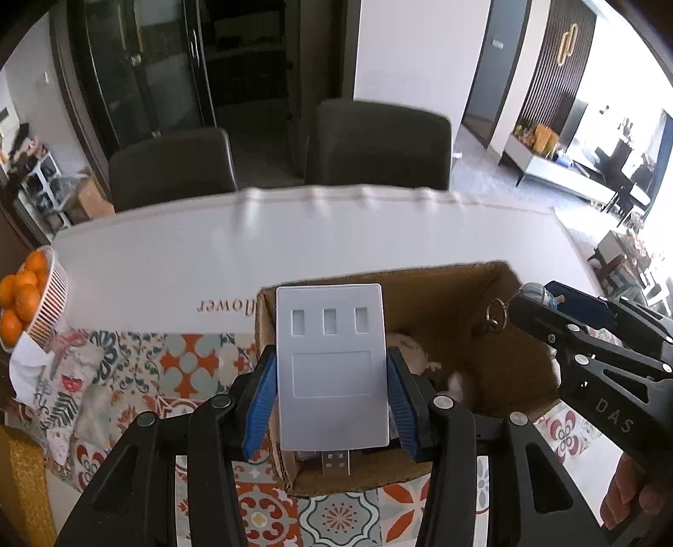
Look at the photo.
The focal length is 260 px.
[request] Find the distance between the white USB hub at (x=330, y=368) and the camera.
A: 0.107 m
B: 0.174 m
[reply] A
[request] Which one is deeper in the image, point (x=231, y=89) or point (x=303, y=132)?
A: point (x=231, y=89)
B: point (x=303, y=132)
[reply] A
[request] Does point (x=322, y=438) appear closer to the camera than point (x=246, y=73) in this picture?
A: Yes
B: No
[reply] A
